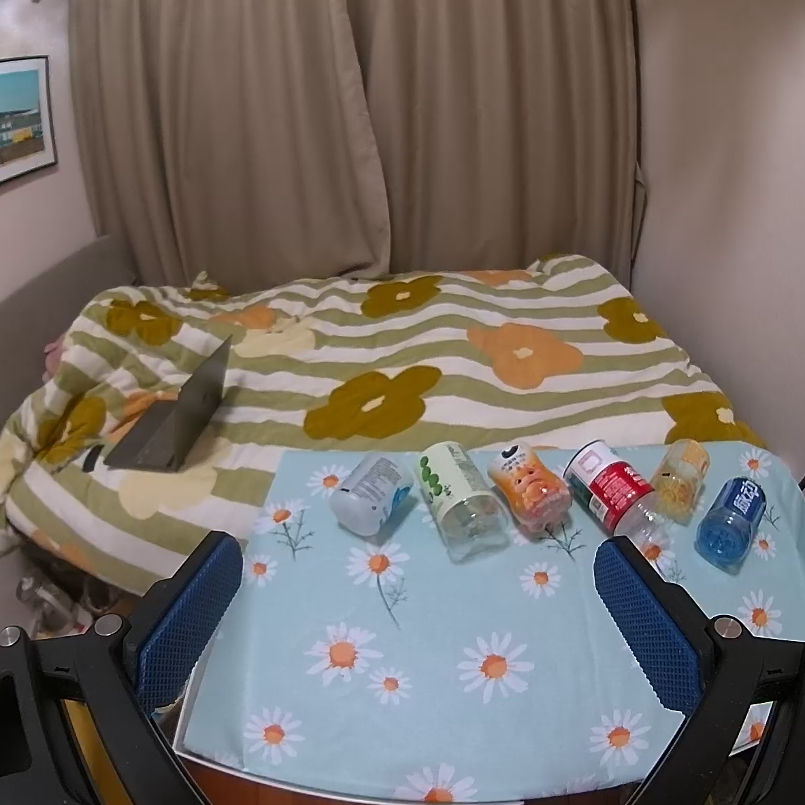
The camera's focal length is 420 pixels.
(1) Give me a length estimate for the orange-printed cup at (531, 487). (in centimetres) Round it. Say it as you would aloud.
Solution: ten centimetres
(2) I'm wondering whether the orange-printed cup at (531, 487) is less wide than 8 centimetres.
Solution: yep
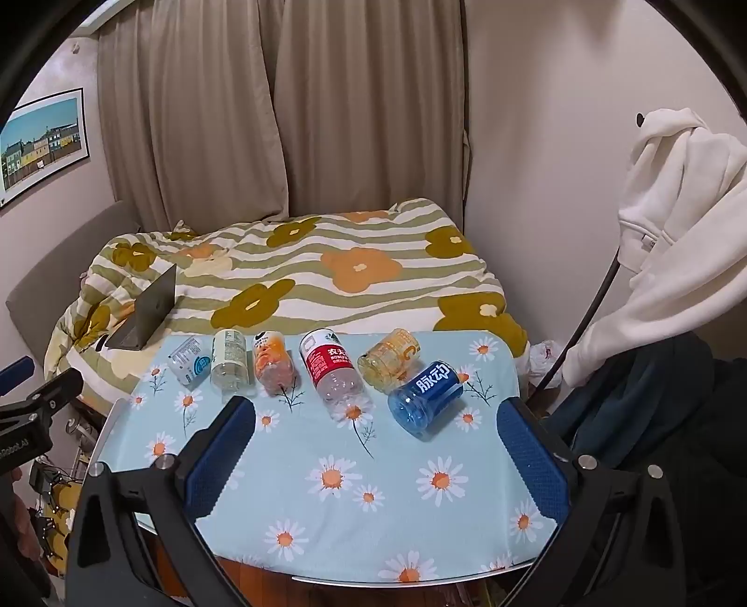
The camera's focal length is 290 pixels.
(3) Give me a length estimate for the blue cup at (426, 393). (in centimetres) Round it. Say it as you would aloud.
Solution: ten centimetres
